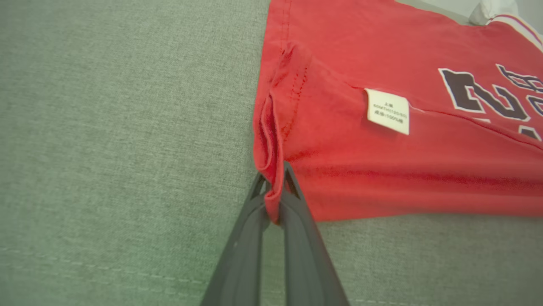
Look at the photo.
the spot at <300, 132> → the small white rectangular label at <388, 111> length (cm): 5.9
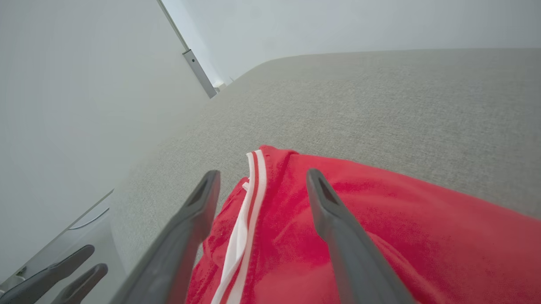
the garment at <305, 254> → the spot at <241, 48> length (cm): 83.4
